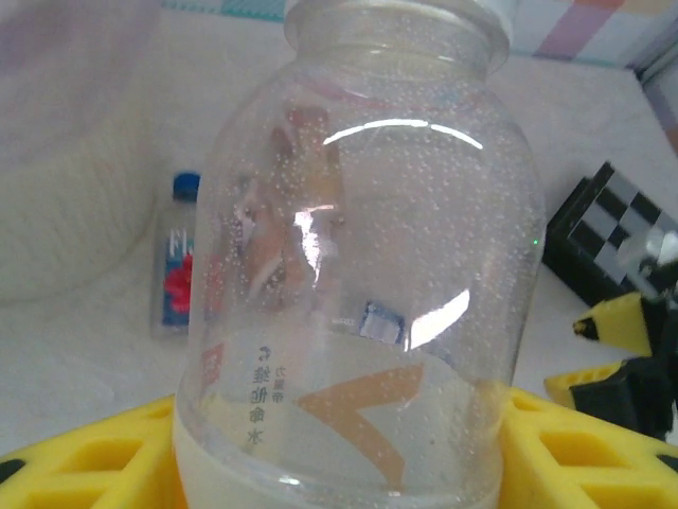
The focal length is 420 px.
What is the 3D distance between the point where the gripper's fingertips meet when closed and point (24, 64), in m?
0.194

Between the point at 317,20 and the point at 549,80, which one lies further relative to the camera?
the point at 549,80

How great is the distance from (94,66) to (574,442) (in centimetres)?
25.0

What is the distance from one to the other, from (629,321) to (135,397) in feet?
1.403

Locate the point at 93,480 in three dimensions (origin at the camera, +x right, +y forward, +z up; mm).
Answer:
(-33, 57, -31)

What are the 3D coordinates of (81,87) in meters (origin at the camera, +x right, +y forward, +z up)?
(-0.128, 0.209, 0.086)

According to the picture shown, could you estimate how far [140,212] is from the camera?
384 mm

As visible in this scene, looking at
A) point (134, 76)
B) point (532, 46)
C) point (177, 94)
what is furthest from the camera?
point (532, 46)

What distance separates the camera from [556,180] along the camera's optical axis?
1.926 ft

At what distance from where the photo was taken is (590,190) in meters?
0.538

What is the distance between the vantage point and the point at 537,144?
0.607 meters

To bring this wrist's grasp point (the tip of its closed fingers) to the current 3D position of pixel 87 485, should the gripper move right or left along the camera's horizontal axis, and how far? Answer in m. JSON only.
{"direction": "left", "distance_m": 0.034}

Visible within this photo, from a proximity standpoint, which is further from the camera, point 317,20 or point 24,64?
point 24,64

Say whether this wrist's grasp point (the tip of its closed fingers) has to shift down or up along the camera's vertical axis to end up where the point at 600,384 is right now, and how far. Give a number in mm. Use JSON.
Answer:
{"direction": "down", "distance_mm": 49}

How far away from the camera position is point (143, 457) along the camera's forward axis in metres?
0.063

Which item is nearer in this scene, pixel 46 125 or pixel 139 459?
pixel 139 459

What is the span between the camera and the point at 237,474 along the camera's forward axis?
0.190ft

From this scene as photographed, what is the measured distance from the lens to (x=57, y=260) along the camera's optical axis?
0.318m

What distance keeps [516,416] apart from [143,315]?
0.371 meters

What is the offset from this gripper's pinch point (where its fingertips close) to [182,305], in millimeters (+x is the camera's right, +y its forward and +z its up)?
(-124, 249, -6)

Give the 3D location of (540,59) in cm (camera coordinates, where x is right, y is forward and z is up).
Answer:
(35.1, 69.6, 33.1)

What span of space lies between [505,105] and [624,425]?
497 millimetres

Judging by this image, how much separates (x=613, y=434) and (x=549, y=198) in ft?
1.880

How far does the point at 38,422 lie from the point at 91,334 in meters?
0.076

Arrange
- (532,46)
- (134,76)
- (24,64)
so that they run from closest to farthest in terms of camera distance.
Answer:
(24,64), (134,76), (532,46)

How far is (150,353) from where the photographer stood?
370 millimetres

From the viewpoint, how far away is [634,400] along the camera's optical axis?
0.865ft
